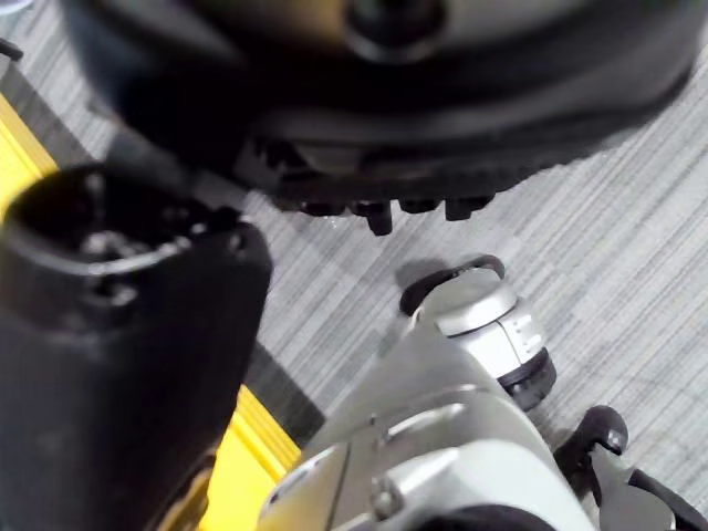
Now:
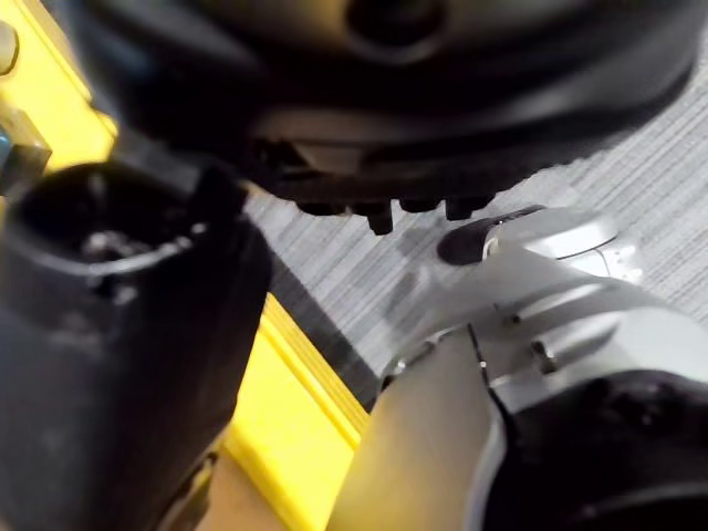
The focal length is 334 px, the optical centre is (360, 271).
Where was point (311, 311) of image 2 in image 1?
[276, 378]
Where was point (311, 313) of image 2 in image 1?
[276, 380]
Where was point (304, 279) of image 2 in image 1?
[270, 344]
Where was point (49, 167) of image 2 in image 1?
hidden
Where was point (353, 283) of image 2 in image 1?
[319, 345]
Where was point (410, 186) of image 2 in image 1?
on the gripper
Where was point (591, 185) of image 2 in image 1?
[531, 234]
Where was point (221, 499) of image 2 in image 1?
out of view
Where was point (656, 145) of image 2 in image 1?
[583, 194]
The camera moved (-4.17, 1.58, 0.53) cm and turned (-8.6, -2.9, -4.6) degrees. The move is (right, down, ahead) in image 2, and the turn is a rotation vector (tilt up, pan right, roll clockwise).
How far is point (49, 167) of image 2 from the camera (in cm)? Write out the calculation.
In image 1: hidden, so can't triangulate
Depth ≈ 57.6 cm
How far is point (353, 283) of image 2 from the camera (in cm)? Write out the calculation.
In image 1: (319, 345)
Lens distortion: small
With the camera's turn undone = (319, 345) rotated by (8.6, 2.9, 4.6) degrees = (333, 291)
Disparity in x = 333 − 353 = -20 px
Pixels from centre = 333 − 360 = -27 px
Depth = (focal length × move right − pixels from centre × move ahead) ÷ disparity = (334 × (-4.17) − (-27) × 0.53) ÷ (-20) = (-1392.78 − (-14.31)) ÷ (-20) = -1378.47 ÷ (-20) = 68.9 cm
